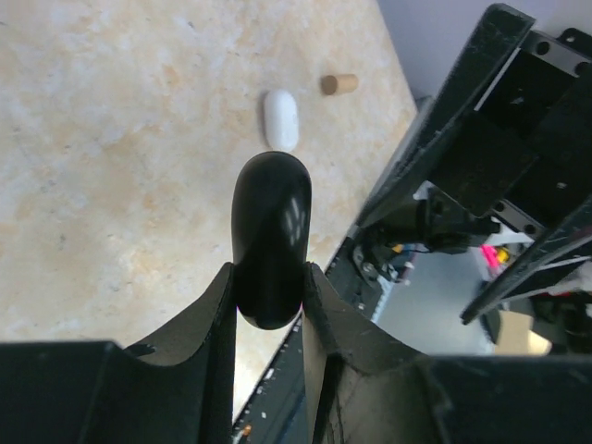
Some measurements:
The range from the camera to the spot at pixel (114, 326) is 0.29 m.
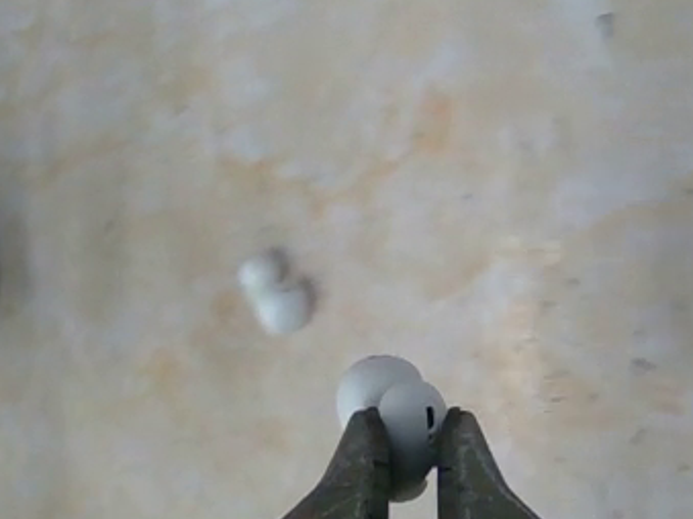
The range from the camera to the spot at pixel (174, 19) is 0.32 m.
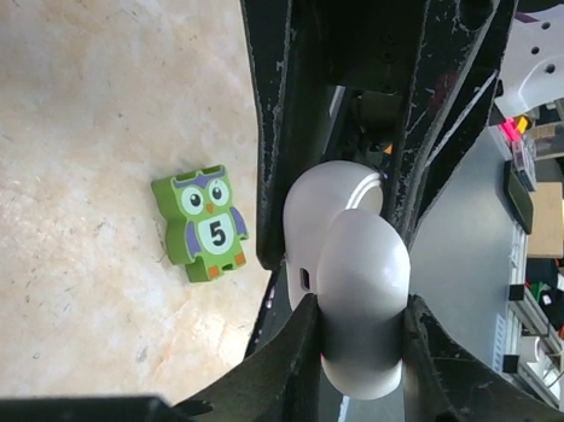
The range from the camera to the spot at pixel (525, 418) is 0.06 m.
